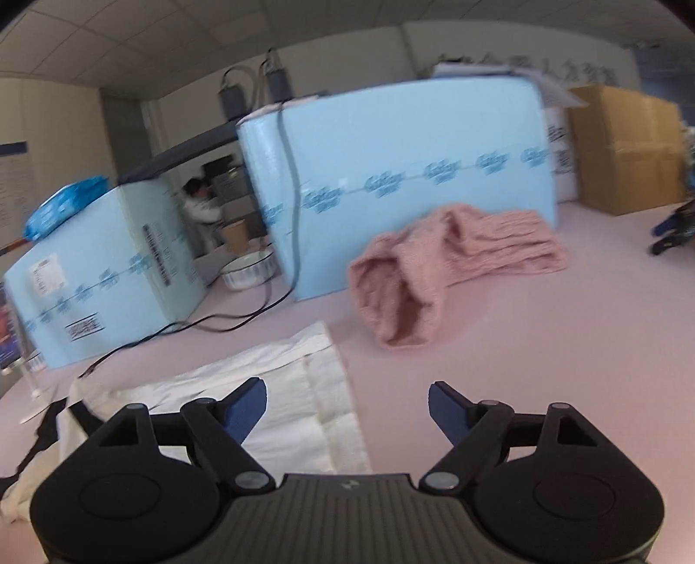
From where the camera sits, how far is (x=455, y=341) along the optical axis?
29.4cm

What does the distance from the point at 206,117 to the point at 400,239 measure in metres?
4.02

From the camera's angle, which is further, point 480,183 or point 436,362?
point 480,183

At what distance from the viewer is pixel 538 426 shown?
0.257 feet

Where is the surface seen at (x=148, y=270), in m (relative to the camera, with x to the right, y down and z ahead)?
(-0.331, -0.063, 0.464)

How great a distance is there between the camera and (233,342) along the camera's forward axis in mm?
418

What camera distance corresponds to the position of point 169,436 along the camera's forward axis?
0.08 m

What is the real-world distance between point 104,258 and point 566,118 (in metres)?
0.97

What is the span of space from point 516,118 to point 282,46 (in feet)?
13.32

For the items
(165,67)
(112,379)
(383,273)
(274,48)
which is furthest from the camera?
(274,48)

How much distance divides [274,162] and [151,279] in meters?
0.28

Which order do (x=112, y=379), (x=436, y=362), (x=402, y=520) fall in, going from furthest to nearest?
(x=112, y=379)
(x=436, y=362)
(x=402, y=520)

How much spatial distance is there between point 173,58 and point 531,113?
3594 millimetres

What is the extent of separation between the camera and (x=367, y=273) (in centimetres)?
36.6

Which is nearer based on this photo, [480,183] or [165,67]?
[480,183]

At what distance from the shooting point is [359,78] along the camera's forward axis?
321.7 cm

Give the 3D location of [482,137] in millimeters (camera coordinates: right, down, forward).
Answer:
(193, -247, 395)

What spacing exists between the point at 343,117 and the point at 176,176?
3.99 meters

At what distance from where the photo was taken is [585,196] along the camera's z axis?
0.56 m

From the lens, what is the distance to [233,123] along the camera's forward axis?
43.8 cm

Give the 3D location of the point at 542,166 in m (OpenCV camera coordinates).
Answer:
(0.311, -0.227, 0.417)

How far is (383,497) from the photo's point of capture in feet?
0.17

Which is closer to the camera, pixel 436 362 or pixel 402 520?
pixel 402 520
